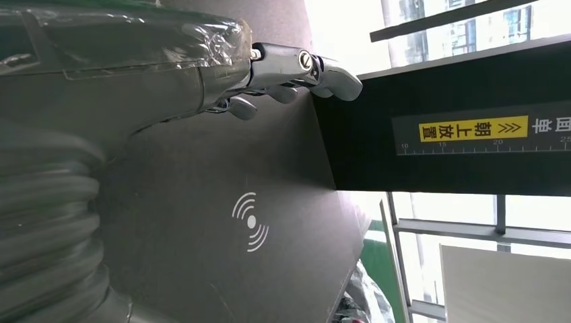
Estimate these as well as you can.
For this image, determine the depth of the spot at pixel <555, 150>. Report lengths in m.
The range from the camera to the spot at pixel <555, 150> is 0.257 m.

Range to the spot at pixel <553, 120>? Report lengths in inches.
The spot at pixel <553, 120> appears at a camera distance of 9.7 in.

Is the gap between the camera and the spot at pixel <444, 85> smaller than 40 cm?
yes

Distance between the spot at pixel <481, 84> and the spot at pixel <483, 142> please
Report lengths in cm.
The direct distance between the spot at pixel <481, 84> and the spot at pixel <483, 142> works out to 5.8 cm.

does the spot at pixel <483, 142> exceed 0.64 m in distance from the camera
no

